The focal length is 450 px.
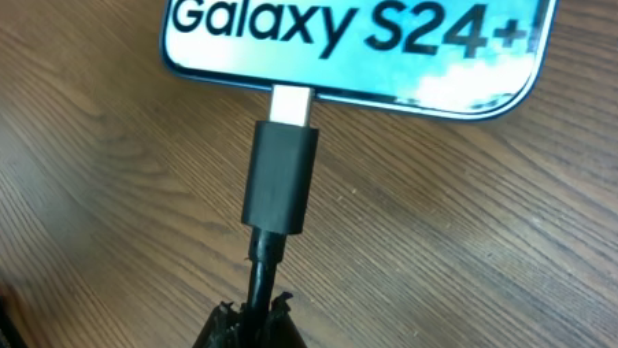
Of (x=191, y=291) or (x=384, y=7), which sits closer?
(x=384, y=7)

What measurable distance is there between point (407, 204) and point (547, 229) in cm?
8.0

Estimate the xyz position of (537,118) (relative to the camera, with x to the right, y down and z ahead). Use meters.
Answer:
(0.142, -0.035, 0.293)

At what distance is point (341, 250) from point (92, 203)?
9.25 inches

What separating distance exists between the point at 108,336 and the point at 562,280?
0.326 m

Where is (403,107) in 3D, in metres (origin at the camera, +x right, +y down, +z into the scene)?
(0.017, -0.012, 0.081)

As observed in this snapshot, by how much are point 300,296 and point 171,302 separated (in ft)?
0.348

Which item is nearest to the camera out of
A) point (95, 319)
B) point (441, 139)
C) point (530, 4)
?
point (530, 4)

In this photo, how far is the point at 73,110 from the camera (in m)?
0.425

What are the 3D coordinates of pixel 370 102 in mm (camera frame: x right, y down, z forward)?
(11, -13, 82)

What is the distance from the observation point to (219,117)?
1.204 feet

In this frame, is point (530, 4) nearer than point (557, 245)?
Yes

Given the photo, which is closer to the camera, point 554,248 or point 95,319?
point 554,248

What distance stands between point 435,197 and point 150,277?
0.746 ft

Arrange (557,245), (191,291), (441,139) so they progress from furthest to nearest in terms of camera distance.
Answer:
(191,291)
(441,139)
(557,245)

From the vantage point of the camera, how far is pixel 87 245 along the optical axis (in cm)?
37.9

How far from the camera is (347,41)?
8.4 cm

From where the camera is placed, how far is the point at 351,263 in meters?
0.305

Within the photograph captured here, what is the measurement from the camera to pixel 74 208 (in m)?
0.394

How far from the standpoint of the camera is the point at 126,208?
0.374m

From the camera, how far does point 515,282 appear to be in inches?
10.80

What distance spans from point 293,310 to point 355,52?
0.255 meters

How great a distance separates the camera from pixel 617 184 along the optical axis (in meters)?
0.271
